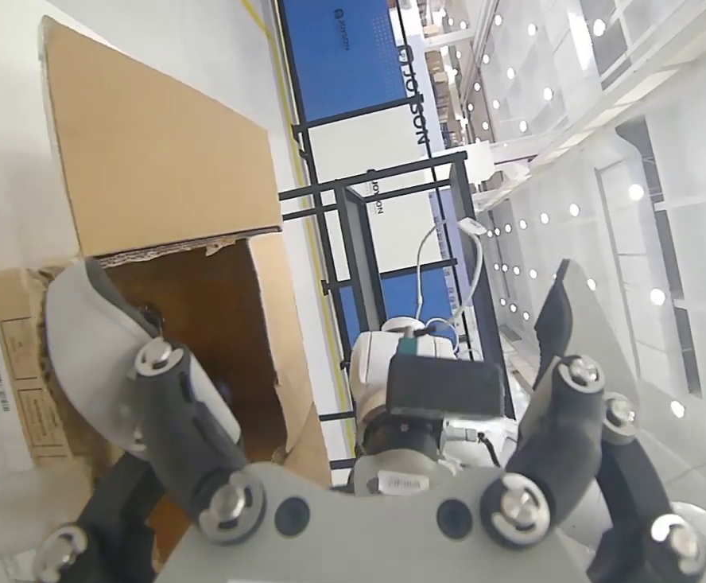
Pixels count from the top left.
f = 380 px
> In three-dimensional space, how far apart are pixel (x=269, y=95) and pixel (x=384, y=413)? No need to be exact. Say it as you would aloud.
ten feet
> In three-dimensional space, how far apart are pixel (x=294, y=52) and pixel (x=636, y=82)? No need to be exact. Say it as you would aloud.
twelve feet
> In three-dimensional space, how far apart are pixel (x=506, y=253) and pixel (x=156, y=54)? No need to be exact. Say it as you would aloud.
nineteen feet
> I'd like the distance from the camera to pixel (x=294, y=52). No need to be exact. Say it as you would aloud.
ten feet
